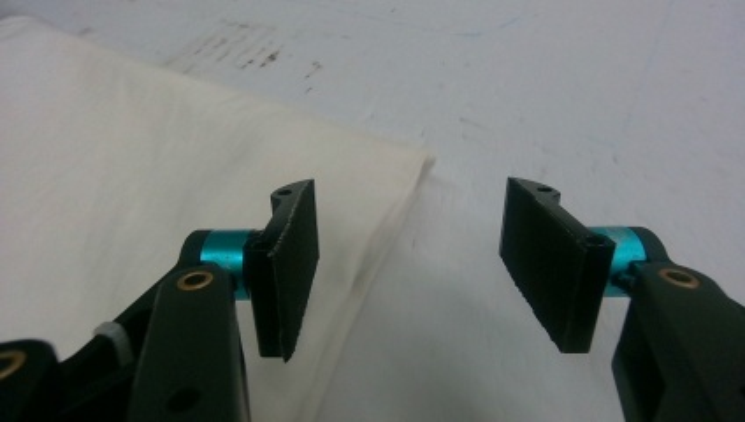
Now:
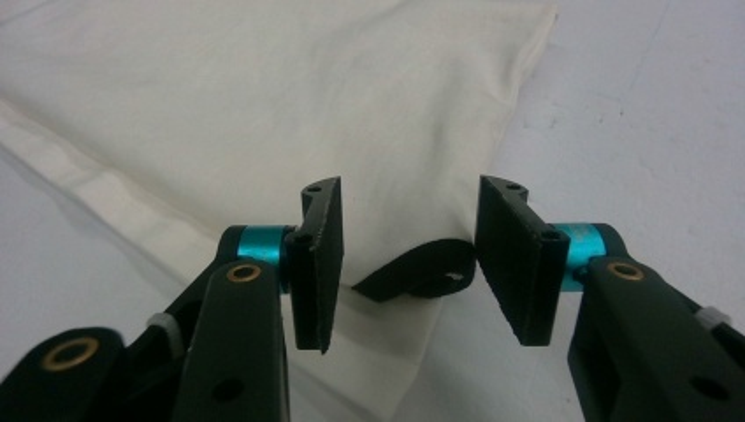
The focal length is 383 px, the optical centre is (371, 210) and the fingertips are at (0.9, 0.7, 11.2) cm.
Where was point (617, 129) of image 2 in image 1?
[611, 179]
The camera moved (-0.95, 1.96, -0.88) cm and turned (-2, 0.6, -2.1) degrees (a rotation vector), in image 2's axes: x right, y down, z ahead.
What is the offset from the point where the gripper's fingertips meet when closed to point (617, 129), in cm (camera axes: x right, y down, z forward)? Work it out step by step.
In image 1: (611, 179)
Lens distortion: small
Corrected for the turn = (611, 179) rotated by (2, -0.6, 2.1) degrees = (607, 174)
Shift in y = 174 − 129 = 45 px
Pixels from centre = 174 − 210 = -36 px
Depth = (focal length × move down − pixels from centre × move ahead) / shift = (383 × 1.96 − (-36) × (-0.88)) / 45 = (750.68 − 31.68) / 45 = 719 / 45 = 16.0 cm
Right of the camera = (x − centre x) × depth / focal length = (617 − 371) × 16.0 / 383 = 10.3 cm
Down from the camera = (y − centre y) × depth / focal length = (129 − 210) × 16.0 / 383 = -3.4 cm
Offset = (right, down, depth) − fingertips = (10.3, -3.4, 16.0) − (0.9, 0.7, 11.2) = (9.4, -4.1, 4.8) cm
Would the fingertips close on that exact spot? no
